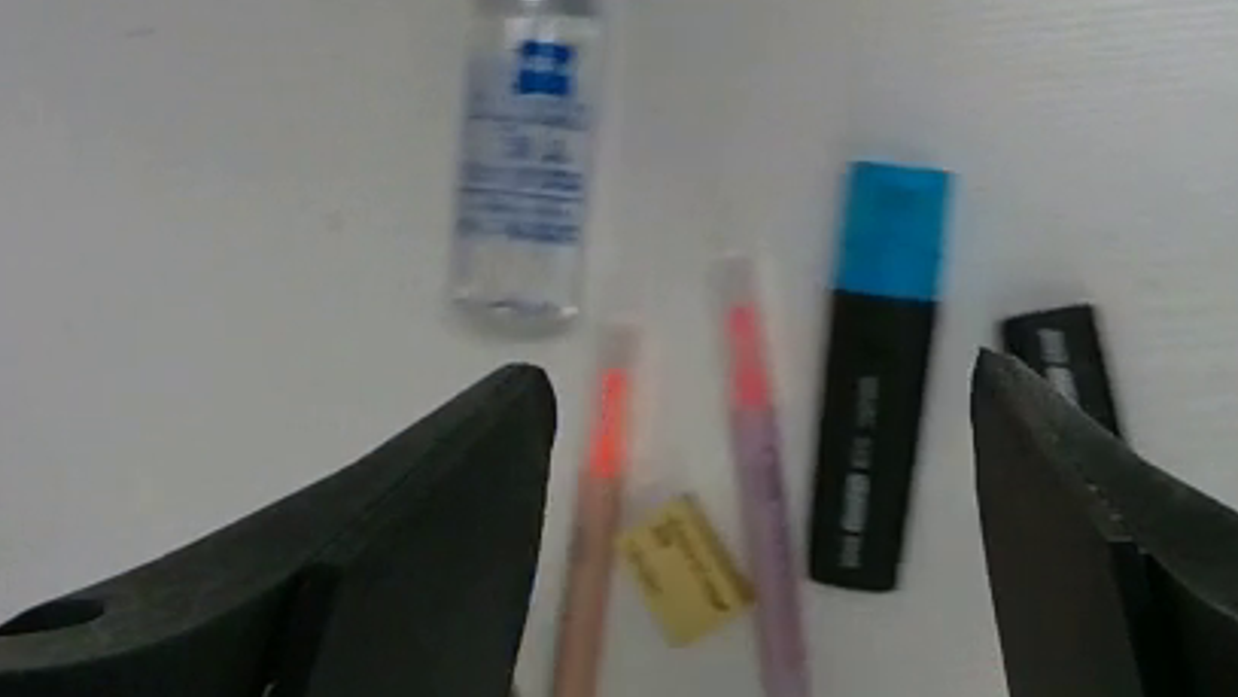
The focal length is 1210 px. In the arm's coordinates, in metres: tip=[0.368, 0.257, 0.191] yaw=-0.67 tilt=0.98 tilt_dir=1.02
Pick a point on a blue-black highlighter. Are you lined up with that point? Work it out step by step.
Blue-black highlighter: at (889, 245)
Spot straight below the gripper: (888, 366)
Gap right in the picture ≈ 0.001 m
Gap up in the picture ≈ 0.029 m
Picture right, in the arm's axes = (cos(yaw), sin(yaw)) = (cos(-0.67), sin(-0.67)) = (0.784, -0.621)
Picture up, in the arm's axes = (-sin(yaw), cos(yaw)) = (0.621, 0.784)
Move = gap right × picture right + gap up × picture up = 0.001 × (0.784, -0.621) + 0.029 × (0.621, 0.784) = (0.019, 0.022) m
Goal = tip + move = (0.368, 0.257) + (0.019, 0.022) = (0.387, 0.279) m
Distance to move = √(0.019² + 0.022²) = 0.029 m
Lined up (within 0.02 m)? 0.029 ≥ 0.02, so no
